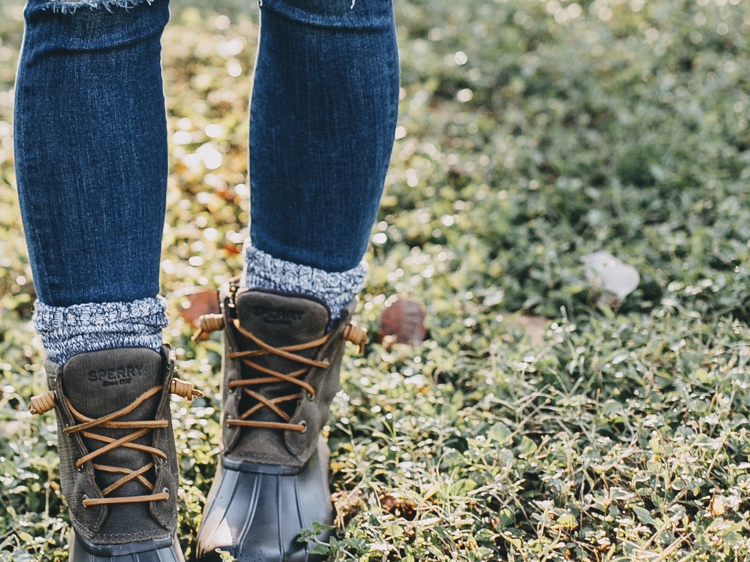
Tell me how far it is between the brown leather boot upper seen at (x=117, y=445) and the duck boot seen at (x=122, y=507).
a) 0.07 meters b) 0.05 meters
b) 0.05 meters
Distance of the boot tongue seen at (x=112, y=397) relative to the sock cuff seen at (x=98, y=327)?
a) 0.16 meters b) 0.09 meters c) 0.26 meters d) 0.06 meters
d) 0.06 meters
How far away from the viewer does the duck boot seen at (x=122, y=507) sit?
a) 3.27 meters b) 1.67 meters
b) 1.67 meters
